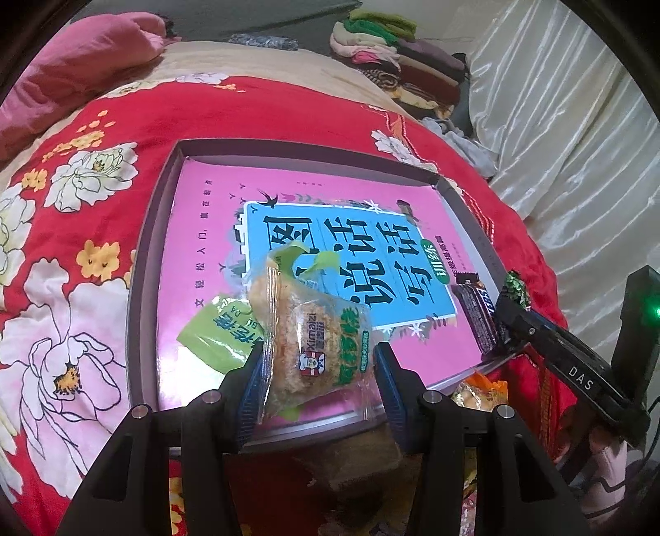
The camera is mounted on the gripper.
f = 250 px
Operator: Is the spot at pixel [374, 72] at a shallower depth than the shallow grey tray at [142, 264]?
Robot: No
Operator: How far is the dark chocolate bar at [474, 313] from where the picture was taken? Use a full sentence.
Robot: Seen from the camera, the dark chocolate bar at [474, 313] lies at a depth of 19.0cm.
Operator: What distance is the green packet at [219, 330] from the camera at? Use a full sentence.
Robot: The depth of the green packet at [219, 330] is 12.9cm.
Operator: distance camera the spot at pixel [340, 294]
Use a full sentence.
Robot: From where the picture was taken, the spot at pixel [340, 294] is about 17.0cm away.
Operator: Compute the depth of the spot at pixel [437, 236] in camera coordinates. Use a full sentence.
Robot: The spot at pixel [437, 236] appears at a camera distance of 24.6cm.
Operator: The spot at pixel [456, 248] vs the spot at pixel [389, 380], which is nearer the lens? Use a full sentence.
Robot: Comparing the spot at pixel [456, 248] with the spot at pixel [389, 380], the nearer to the camera is the spot at pixel [389, 380].
